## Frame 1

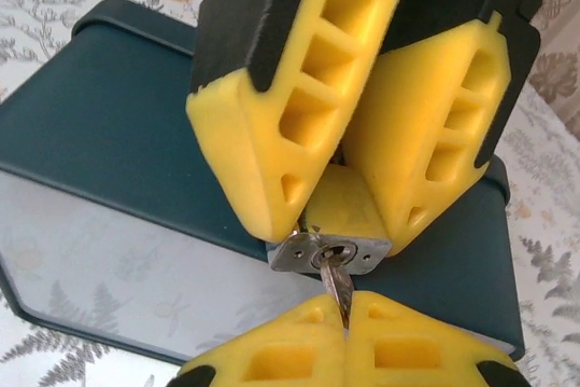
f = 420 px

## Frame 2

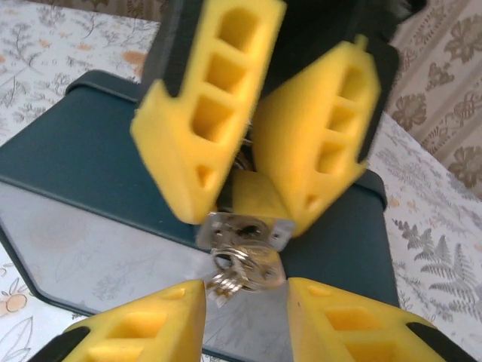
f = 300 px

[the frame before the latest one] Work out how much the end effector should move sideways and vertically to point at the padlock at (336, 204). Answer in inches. left by 0.1 inches / up by 0.7 inches
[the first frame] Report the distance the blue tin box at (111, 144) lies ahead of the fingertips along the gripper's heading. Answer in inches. 1.4 inches
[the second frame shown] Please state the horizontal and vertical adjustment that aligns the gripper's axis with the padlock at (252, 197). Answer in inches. right by 0.1 inches / up by 1.1 inches
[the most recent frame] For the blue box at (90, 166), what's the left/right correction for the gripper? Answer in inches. left by 2.3 inches
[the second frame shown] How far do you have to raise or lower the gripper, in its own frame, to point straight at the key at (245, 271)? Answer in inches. up by 0.5 inches
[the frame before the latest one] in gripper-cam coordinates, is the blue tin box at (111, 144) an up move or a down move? up
